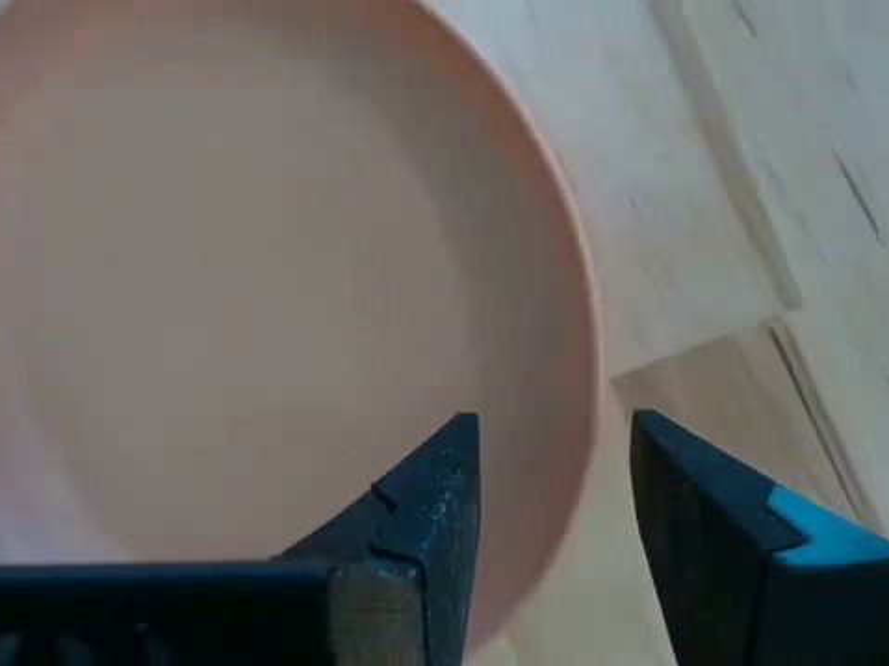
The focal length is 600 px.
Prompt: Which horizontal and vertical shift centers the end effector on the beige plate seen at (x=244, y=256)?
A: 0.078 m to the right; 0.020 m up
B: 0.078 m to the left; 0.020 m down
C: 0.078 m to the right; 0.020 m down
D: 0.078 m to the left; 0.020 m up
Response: D

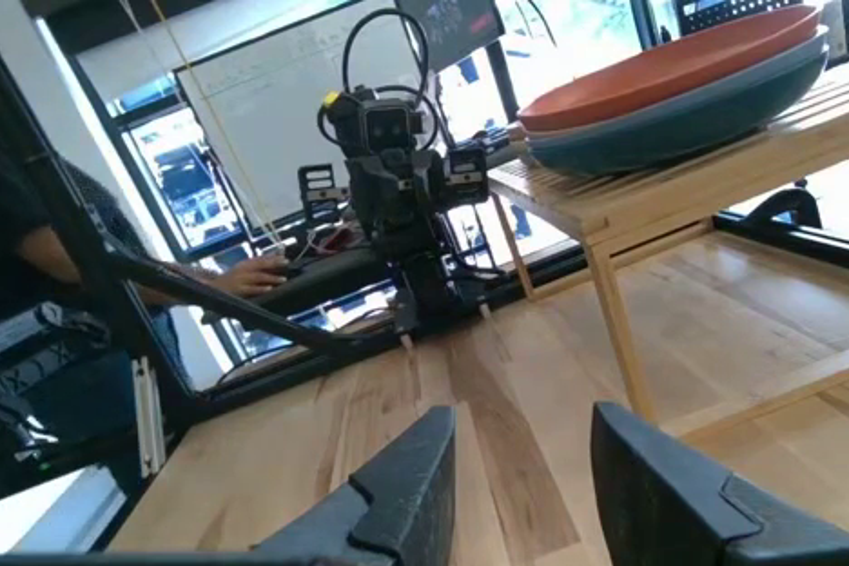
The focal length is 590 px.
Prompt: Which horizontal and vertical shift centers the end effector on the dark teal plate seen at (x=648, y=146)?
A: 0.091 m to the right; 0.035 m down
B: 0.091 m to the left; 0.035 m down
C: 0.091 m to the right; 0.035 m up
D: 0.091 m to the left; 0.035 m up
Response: C

